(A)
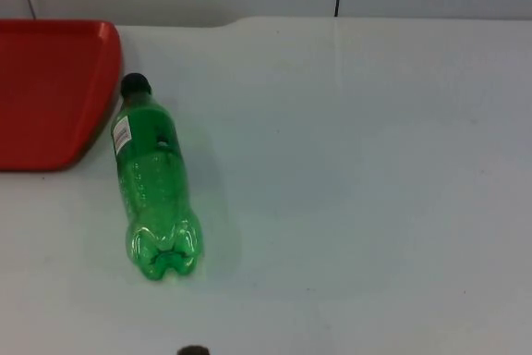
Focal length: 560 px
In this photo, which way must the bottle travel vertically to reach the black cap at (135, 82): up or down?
up
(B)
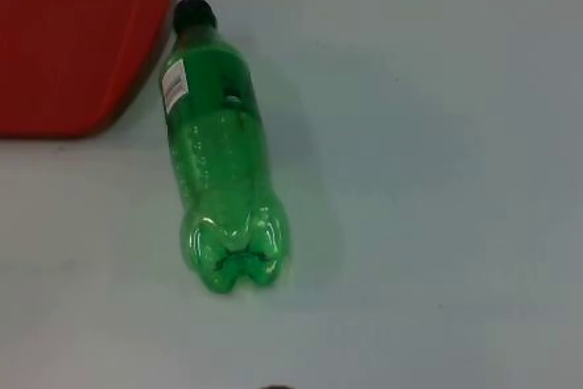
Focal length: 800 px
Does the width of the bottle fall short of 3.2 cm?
no
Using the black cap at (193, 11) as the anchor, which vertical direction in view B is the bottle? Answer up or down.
down
